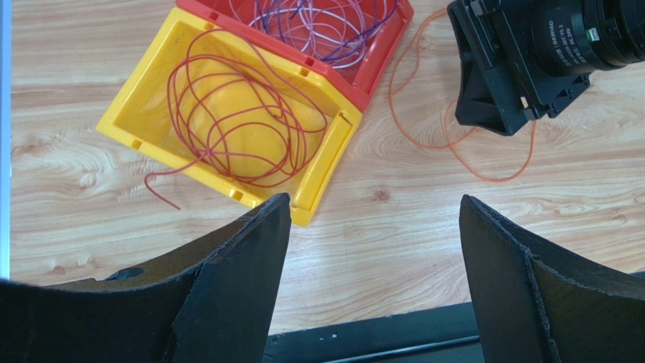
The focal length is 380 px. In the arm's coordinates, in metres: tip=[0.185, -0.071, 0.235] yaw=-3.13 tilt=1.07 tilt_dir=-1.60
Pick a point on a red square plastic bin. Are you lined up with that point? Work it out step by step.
Red square plastic bin: pixel (202, 0)
Spot straight below the gripper: (356, 219)
Error right in the picture: about -0.142 m
Error up in the picture: about 0.184 m
Picture right, in the arm's axes = (cos(yaw), sin(yaw)) = (cos(-3.13), sin(-3.13)) = (-1.000, -0.012)
Picture up, in the arm's axes = (-sin(yaw), cos(yaw)) = (0.012, -1.000)
Move = error right * picture right + error up * picture up = -0.142 * (-1.000, -0.012) + 0.184 * (0.012, -1.000) = (0.144, -0.182) m
Goal = tip + move = (0.185, -0.071) + (0.144, -0.182) = (0.329, -0.253) m
Distance to move = sqrt(0.144^2 + (-0.182)^2) = 0.232 m
Lined up (within 0.02 m)? 0.232 >= 0.02, so no
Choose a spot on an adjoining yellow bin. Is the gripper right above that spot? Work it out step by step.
Adjoining yellow bin: pixel (135, 121)
Spot straight below the gripper: (356, 219)
Error right in the picture: about -0.187 m
Error up in the picture: about 0.075 m
Picture right, in the arm's axes = (cos(yaw), sin(yaw)) = (cos(-3.13), sin(-3.13)) = (-1.000, -0.012)
Picture up, in the arm's axes = (-sin(yaw), cos(yaw)) = (0.012, -1.000)
Move = error right * picture right + error up * picture up = -0.187 * (-1.000, -0.012) + 0.075 * (0.012, -1.000) = (0.188, -0.073) m
Goal = tip + move = (0.185, -0.071) + (0.188, -0.073) = (0.373, -0.144) m
Distance to move = sqrt(0.188^2 + (-0.073)^2) = 0.202 m
Lined up (within 0.02 m)? 0.202 >= 0.02, so no
